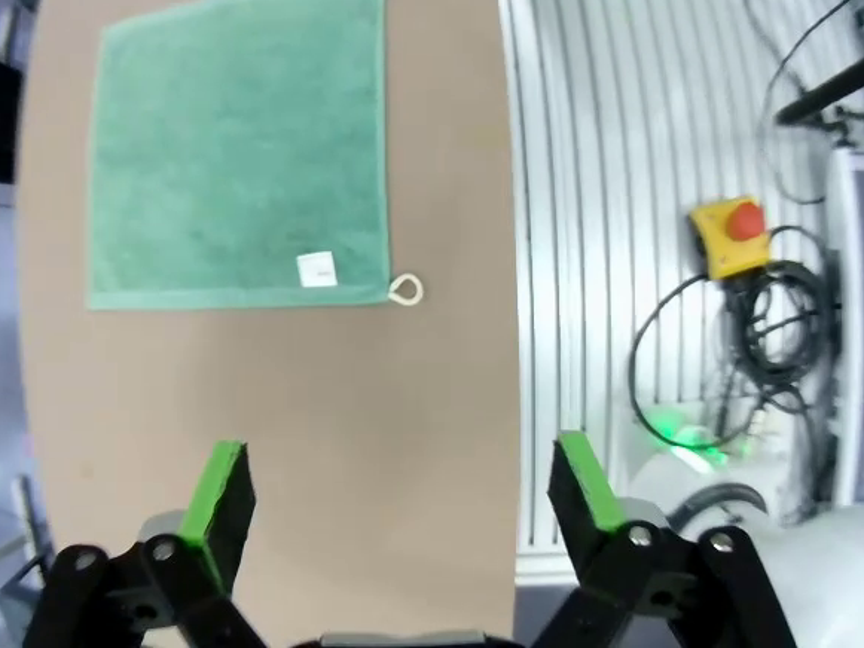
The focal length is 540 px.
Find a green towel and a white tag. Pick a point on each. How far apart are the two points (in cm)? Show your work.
Green towel: pixel (240, 156), depth ≈ 50.3 cm
White tag: pixel (316, 268), depth ≈ 49.6 cm
Difference across the image ≈ 13.7 cm
Depth difference = 50.3 − 49.6 = 0.7 cm
Total distance = √(difference across the image² + depth difference²) = √(13.7² + 0.7²) = 13.7 cm
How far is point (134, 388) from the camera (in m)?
0.538
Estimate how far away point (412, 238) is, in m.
0.480
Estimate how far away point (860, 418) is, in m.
0.477
